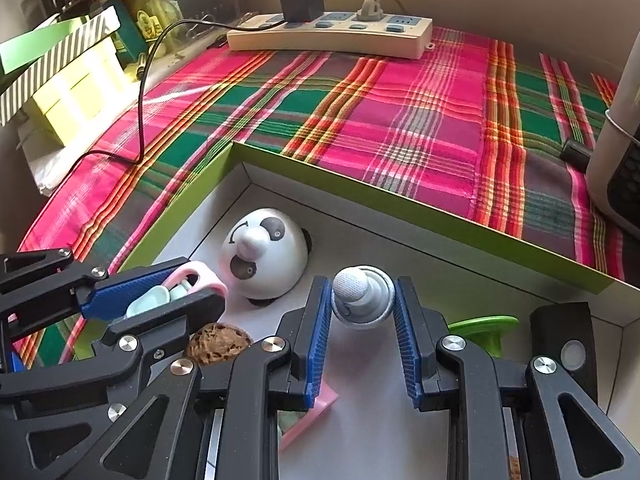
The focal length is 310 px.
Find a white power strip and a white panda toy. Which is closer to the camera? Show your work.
White power strip: at (403, 36), depth ≈ 25.9 cm
White panda toy: at (263, 258), depth ≈ 12.8 cm
Comparison: 12.8 < 25.9
Answer: white panda toy
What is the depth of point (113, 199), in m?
0.190
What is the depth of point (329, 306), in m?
0.108
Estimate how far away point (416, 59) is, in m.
0.272
